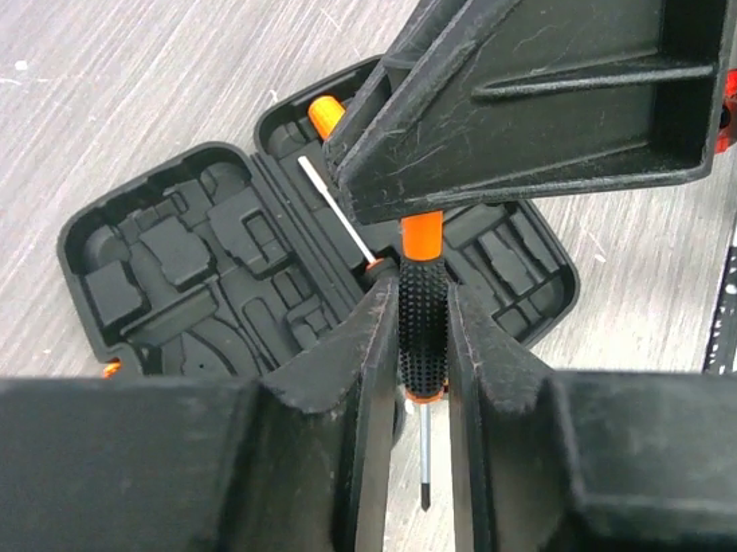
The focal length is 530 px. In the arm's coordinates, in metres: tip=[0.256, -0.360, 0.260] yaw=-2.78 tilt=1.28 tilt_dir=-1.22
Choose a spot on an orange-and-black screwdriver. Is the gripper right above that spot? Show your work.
Orange-and-black screwdriver: pixel (422, 329)
Going straight down, the gripper lands at: (419, 291)
Gap right in the image ≈ 0.000 m
Gap up in the image ≈ -0.013 m
Image right, in the arm's axes = (cos(yaw), sin(yaw)) = (cos(-2.78), sin(-2.78)) = (-0.935, -0.354)
Image up, in the arm's axes = (-sin(yaw), cos(yaw)) = (0.354, -0.935)
Move = gap right × image right + gap up × image up = 0.000 × (-0.935, -0.354) + (-0.013) × (0.354, -0.935) = (-0.005, 0.012) m
Target = tip + move = (0.256, -0.360) + (-0.005, 0.012) = (0.251, -0.348) m
Length of the move = √((-0.005)² + 0.012²) = 0.013 m
Lined up (within 0.02 m)? 0.013 < 0.02, so yes
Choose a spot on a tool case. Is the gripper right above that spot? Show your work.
Tool case: pixel (214, 266)
Going straight down, the gripper lands at: (419, 291)
Gap right in the image ≈ -0.137 m
Gap up in the image ≈ 0.076 m
Image right, in the arm's axes = (cos(yaw), sin(yaw)) = (cos(-2.78), sin(-2.78)) = (-0.935, -0.354)
Image up, in the arm's axes = (-sin(yaw), cos(yaw)) = (0.354, -0.935)
Move = gap right × image right + gap up × image up = -0.137 × (-0.935, -0.354) + 0.076 × (0.354, -0.935) = (0.155, -0.023) m
Target = tip + move = (0.256, -0.360) + (0.155, -0.023) = (0.411, -0.383) m
Length of the move = √(0.155² + (-0.023)²) = 0.157 m
Lined up (within 0.02 m)? 0.157 ≥ 0.02, so no
